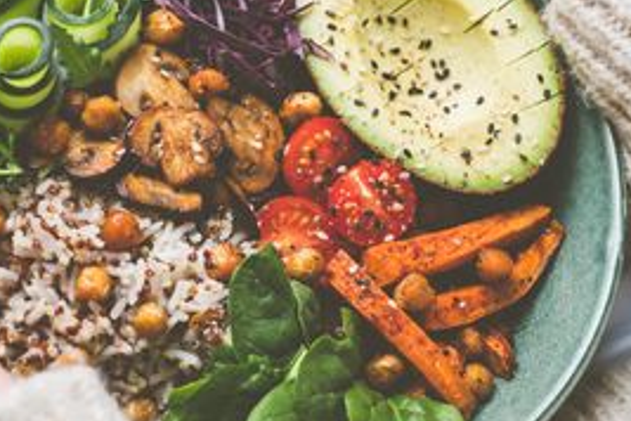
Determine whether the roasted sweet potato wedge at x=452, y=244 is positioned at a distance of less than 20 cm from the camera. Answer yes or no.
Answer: No.
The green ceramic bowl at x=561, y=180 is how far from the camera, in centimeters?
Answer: 41.5 cm.
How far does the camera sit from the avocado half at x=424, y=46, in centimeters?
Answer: 42.1 cm.
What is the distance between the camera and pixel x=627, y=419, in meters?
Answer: 0.410 m.
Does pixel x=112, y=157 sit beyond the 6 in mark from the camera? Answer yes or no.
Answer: Yes.
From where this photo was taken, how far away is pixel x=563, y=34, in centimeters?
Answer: 39.7 cm.
